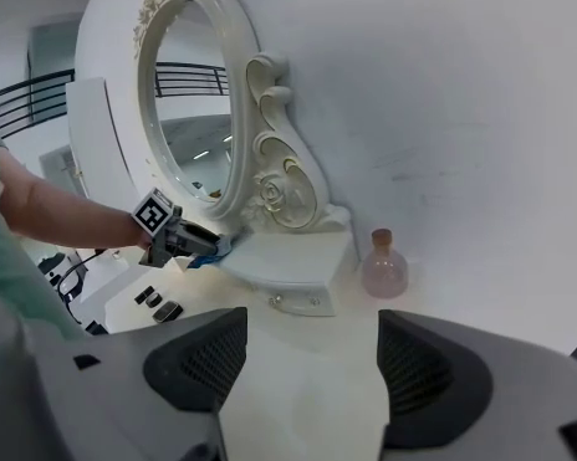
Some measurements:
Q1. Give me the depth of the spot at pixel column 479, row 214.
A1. The depth is 0.200 metres.

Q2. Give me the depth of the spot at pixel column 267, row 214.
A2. The depth is 0.393 metres.

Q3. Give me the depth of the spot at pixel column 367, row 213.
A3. The depth is 0.310 metres.

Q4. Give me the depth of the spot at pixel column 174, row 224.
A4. The depth is 0.373 metres.

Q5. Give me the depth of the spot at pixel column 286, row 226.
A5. The depth is 0.377 metres.

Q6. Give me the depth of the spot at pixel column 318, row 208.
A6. The depth is 0.320 metres.

